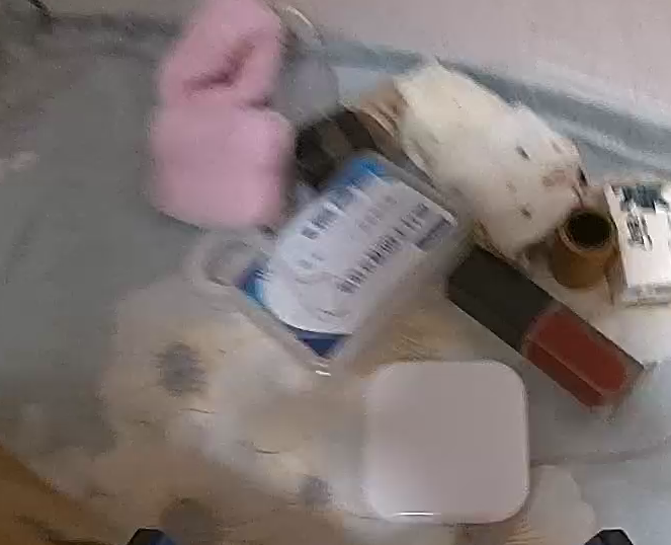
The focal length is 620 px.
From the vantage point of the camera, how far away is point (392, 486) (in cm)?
22.1

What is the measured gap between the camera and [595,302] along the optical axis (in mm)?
221

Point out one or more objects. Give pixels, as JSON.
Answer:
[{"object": "white square case", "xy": [444, 440]}, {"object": "blue-labelled clear case", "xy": [346, 261]}]

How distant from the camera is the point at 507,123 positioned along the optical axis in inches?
9.33

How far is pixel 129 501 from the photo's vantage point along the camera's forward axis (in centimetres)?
26.5
